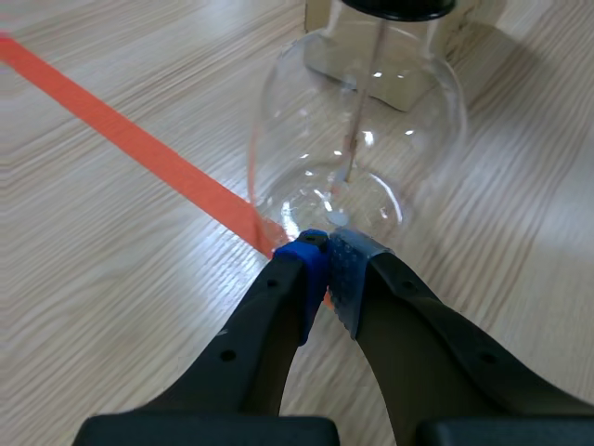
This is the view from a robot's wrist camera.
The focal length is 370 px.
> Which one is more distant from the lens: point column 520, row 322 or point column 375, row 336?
point column 520, row 322
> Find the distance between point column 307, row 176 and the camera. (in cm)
22 centimeters
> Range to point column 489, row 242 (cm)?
20 centimeters
